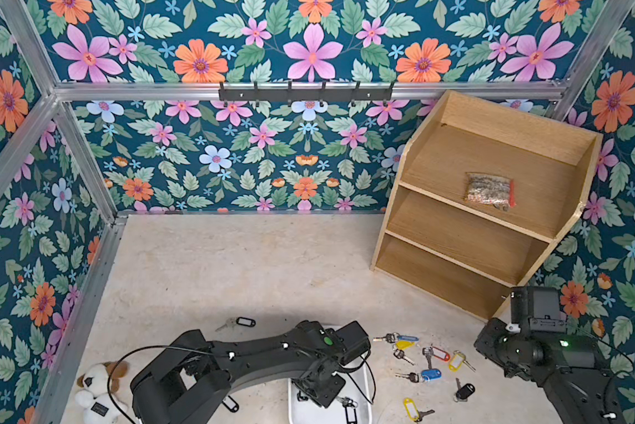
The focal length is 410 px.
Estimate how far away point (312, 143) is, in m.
1.09
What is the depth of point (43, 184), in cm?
95.9
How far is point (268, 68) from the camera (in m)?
0.92
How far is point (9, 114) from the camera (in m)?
0.84
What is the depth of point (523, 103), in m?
0.99
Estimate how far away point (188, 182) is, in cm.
118.4
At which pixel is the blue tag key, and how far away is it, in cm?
(434, 373), 91.1 cm
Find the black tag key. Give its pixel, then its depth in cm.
(244, 322), 99.4 cm
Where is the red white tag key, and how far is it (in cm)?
(430, 352), 94.4 cm
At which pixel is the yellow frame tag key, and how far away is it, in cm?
(416, 415), 85.0 cm
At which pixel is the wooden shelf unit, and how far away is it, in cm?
(484, 188), 79.9 cm
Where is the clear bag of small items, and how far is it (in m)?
(500, 192), 0.787 m
